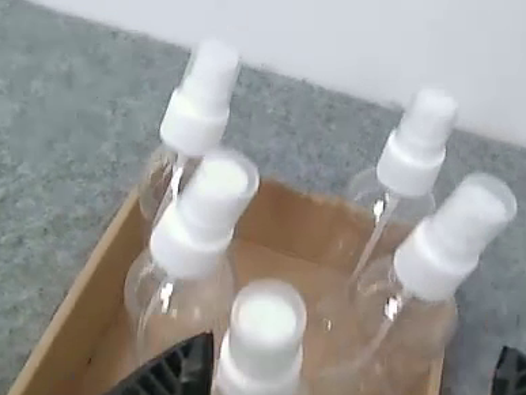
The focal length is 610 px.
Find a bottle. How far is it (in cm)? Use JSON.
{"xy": [386, 326], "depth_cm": 22.3}
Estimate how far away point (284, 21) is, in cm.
42.7
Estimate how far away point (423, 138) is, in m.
0.218
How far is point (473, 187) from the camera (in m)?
0.180
